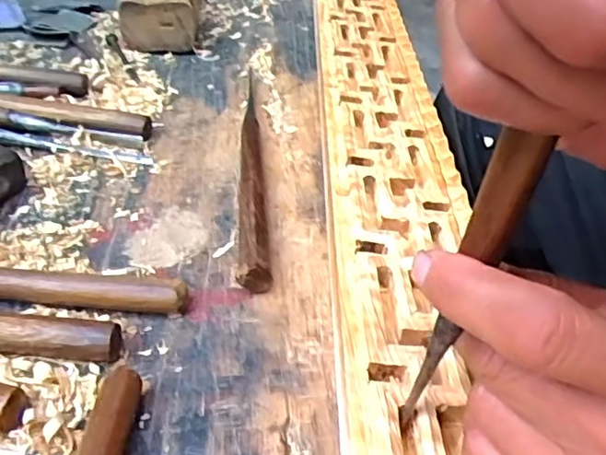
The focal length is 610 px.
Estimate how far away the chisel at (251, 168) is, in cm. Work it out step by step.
Edges: (251, 69), (250, 293)
Physical size ≈ 15.0 cm
Size in pixels = √((251 − 250)² + (293 − 69)²) = 224 px
Depth = focal length × physical size ÷ size in pixels = 610 × 15.0 ÷ 224 = 40.8 cm
